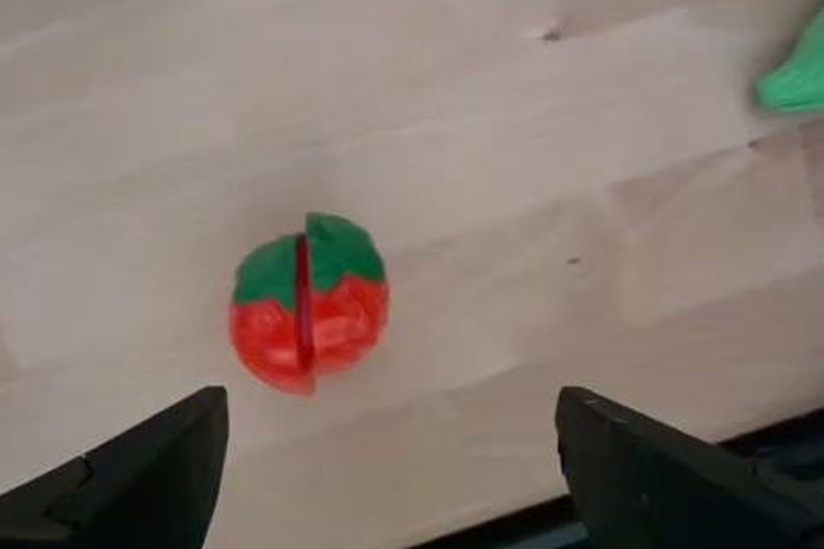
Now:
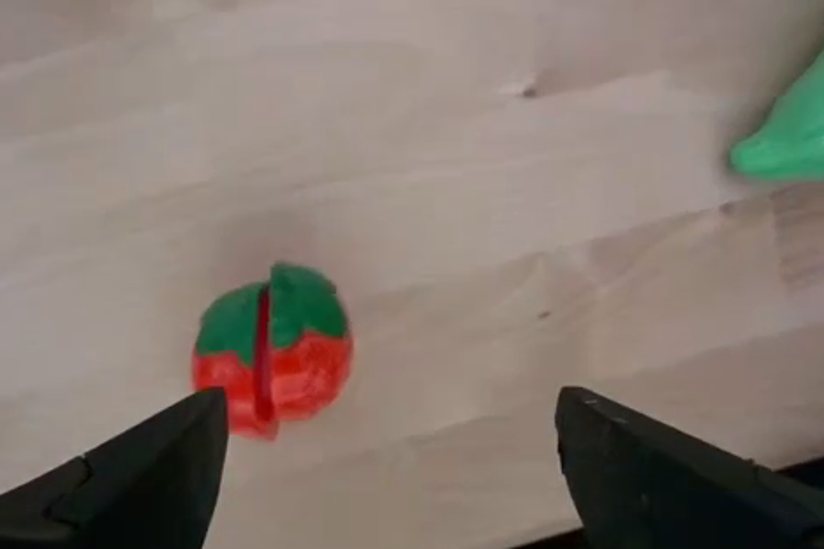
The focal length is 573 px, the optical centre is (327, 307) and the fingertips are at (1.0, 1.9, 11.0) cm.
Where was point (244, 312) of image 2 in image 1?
[282, 261]
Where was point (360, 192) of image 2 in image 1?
[386, 144]
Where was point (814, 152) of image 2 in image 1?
out of view
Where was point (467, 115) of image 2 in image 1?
[491, 62]
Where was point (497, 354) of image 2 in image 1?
[528, 303]
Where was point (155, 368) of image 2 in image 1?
[187, 329]
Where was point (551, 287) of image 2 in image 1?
[579, 232]
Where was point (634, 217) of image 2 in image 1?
[662, 156]
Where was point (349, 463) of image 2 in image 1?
[387, 416]
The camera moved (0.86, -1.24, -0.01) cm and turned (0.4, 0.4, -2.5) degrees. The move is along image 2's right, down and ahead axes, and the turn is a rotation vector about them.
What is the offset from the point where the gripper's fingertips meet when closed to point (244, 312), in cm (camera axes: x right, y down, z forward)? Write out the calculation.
Match in image 1: (282, 261)
Lens distortion: small
Without the rotation = (282, 261) rotated by (-0.4, -0.4, 2.5) degrees = (280, 263)
Shift in y = 263 − 312 = -49 px
Pixels from centre = 263 − 307 = -44 px
Depth = (focal length × move down − pixels from centre × move ahead) ÷ shift = (573 × (-1.24) − (-44) × (-0.01)) ÷ (-49) = (-710.52 − 0.44) ÷ (-49) = -710.96 ÷ (-49) = 14.5 cm
Right of the camera = (x − centre x) × depth ÷ focal length = (244 − 327) × 14.5 ÷ 573 = -2.1 cm
Down from the camera = (y − centre y) × depth ÷ focal length = (312 − 307) × 14.5 ÷ 573 = 0.1 cm
Offset = (right, down, depth) − fingertips = (-2.1, 0.1, 14.5) − (1.0, 1.9, 11.0) = (-3.1, -1.8, 3.5) cm
If I closed now, would that point be between the fingertips? no
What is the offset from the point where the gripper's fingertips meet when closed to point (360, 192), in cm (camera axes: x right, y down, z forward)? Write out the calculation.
Match in image 1: (386, 144)
Lens distortion: small
Without the rotation = (386, 144) rotated by (-0.4, -0.4, 2.5) degrees = (389, 151)
Shift in y = 151 − 192 = -41 px
Pixels from centre = 151 − 307 = -156 px
Depth = (focal length × move down − pixels from centre × move ahead) ÷ shift = (573 × (-1.24) − (-156) × (-0.01)) ÷ (-41) = (-710.52 − 1.56) ÷ (-41) = -712.08 ÷ (-41) = 17.4 cm
Right of the camera = (x − centre x) × depth ÷ focal length = (360 − 327) × 17.4 ÷ 573 = 1.0 cm
Down from the camera = (y − centre y) × depth ÷ focal length = (192 − 307) × 17.4 ÷ 573 = -3.5 cm
Offset = (right, down, depth) − fingertips = (1.0, -3.5, 17.4) − (1.0, 1.9, 11.0) = (0.0, -5.4, 6.4) cm
If I closed now, would that point be between the fingertips? no
